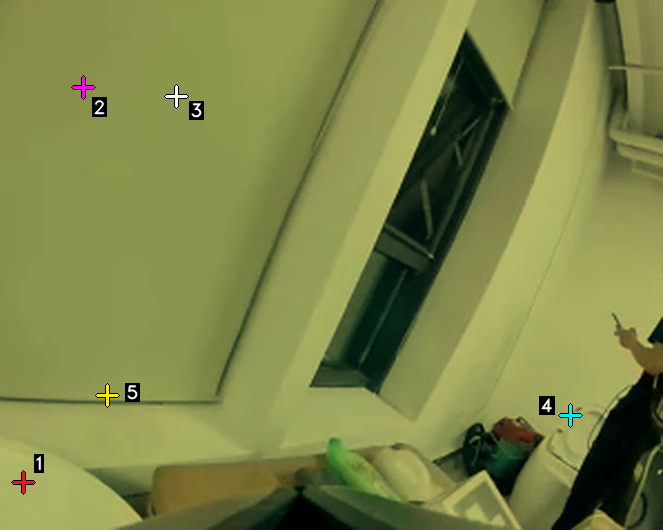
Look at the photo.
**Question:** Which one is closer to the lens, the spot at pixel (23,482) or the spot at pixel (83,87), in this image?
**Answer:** the spot at pixel (23,482)

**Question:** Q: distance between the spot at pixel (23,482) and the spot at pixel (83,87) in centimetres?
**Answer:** 65.2cm

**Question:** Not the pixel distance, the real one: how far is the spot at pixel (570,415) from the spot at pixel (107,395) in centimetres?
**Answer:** 266.6cm

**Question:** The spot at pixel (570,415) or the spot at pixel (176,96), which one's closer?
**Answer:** the spot at pixel (176,96)

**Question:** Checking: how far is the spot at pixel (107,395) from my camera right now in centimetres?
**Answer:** 63.3cm

